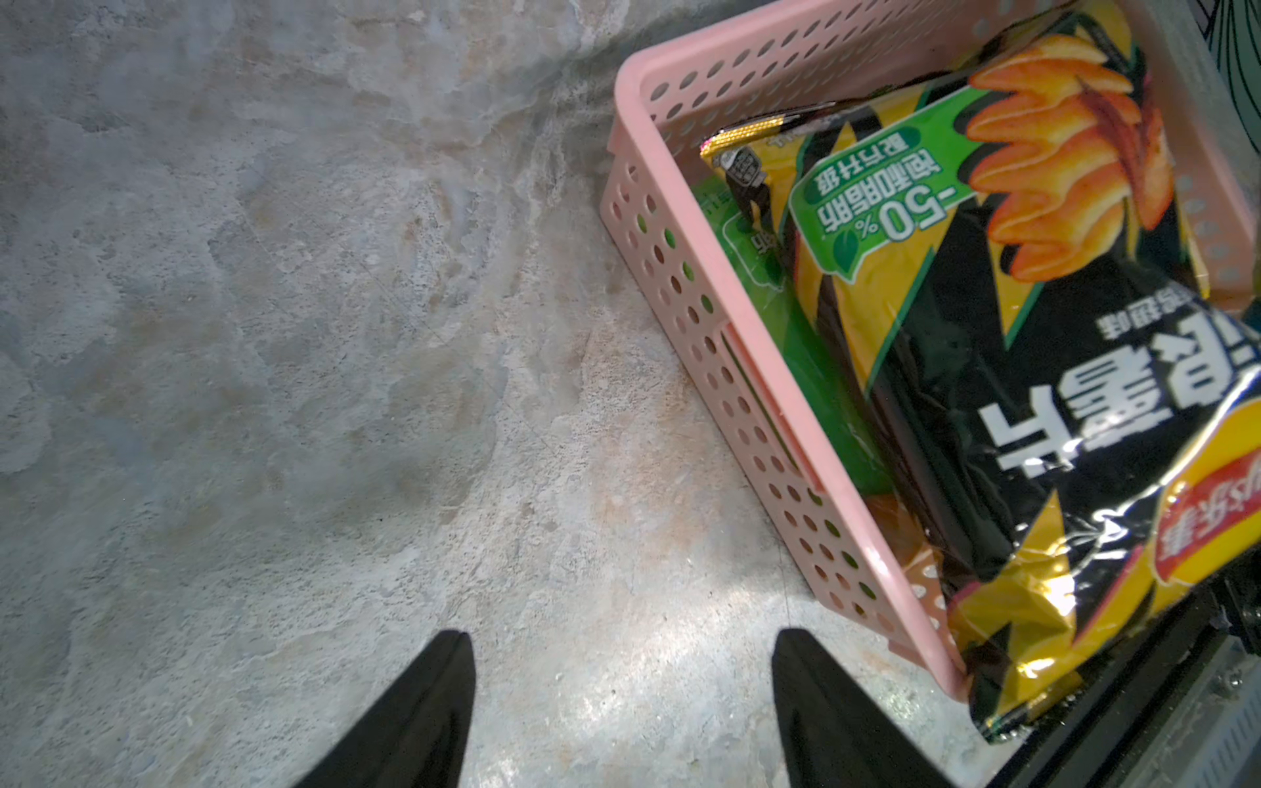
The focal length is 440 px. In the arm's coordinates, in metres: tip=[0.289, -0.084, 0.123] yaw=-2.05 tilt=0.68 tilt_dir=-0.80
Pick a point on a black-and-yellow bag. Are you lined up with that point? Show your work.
Black-and-yellow bag: pixel (988, 341)
Where the gripper would land, going straight down: (559, 559)
Gap right in the image ≈ 0.117 m
Gap up in the image ≈ 0.073 m
Image right, in the arm's axes = (cos(yaw), sin(yaw)) = (cos(-2.05), sin(-2.05)) = (-0.461, -0.887)
Image up, in the arm's axes = (-sin(yaw), cos(yaw)) = (0.887, -0.461)
Move = gap right × image right + gap up × image up = 0.117 × (-0.461, -0.887) + 0.073 × (0.887, -0.461) = (0.011, -0.137) m
New position = tip + move = (0.289, -0.084) + (0.011, -0.137) = (0.300, -0.221) m
Length of the move = √(0.011² + (-0.137)²) = 0.137 m
Lined up (within 0.02 m)? 0.137 ≥ 0.02, so no
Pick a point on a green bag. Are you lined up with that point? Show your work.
Green bag: pixel (811, 368)
Where the gripper would land, going straight down: (559, 559)
Gap right in the image ≈ 0.096 m
Gap up in the image ≈ 0.077 m
Image right, in the arm's axes = (cos(yaw), sin(yaw)) = (cos(-2.05), sin(-2.05)) = (-0.461, -0.887)
Image up, in the arm's axes = (-sin(yaw), cos(yaw)) = (0.887, -0.461)
Move = gap right × image right + gap up × image up = 0.096 × (-0.461, -0.887) + 0.077 × (0.887, -0.461) = (0.024, -0.121) m
New position = tip + move = (0.289, -0.084) + (0.024, -0.121) = (0.313, -0.205) m
Length of the move = √(0.024² + (-0.121)²) = 0.123 m
Lined up (within 0.02 m)? 0.123 ≥ 0.02, so no
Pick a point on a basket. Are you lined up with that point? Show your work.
Basket: pixel (683, 259)
Where the gripper would land, going straight down: (559, 559)
Gap right in the image ≈ 0.039 m
Gap up in the image ≈ 0.115 m
Image right, in the arm's axes = (cos(yaw), sin(yaw)) = (cos(-2.05), sin(-2.05)) = (-0.461, -0.887)
Image up, in the arm's axes = (-sin(yaw), cos(yaw)) = (0.887, -0.461)
Move = gap right × image right + gap up × image up = 0.039 × (-0.461, -0.887) + 0.115 × (0.887, -0.461) = (0.084, -0.088) m
New position = tip + move = (0.289, -0.084) + (0.084, -0.088) = (0.373, -0.172) m
Length of the move = √(0.084² + (-0.088)²) = 0.122 m
Lined up (within 0.02 m)? 0.122 ≥ 0.02, so no
